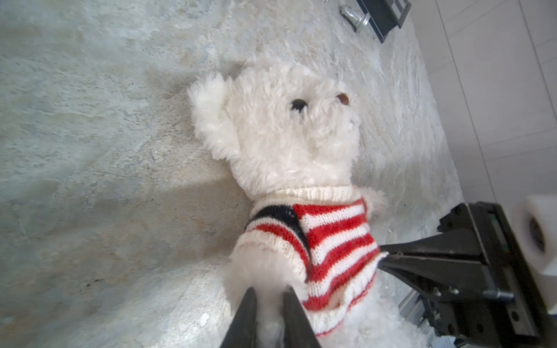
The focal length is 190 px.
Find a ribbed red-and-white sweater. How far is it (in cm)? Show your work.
Pixel: (320, 233)
Edge pixels: (274, 196), (366, 292)
Size in pixels = √((366 - 274)² + (292 - 196)²) = 133 px
Actual size ≈ 9.2 cm
Depth = focal length × actual size / size in pixels = 190 × 9.2 / 133 = 13.1 cm
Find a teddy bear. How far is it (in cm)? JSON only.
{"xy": [275, 120], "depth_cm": 15.1}
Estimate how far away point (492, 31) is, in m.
0.479
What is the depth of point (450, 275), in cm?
14.9
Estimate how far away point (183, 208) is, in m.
0.169
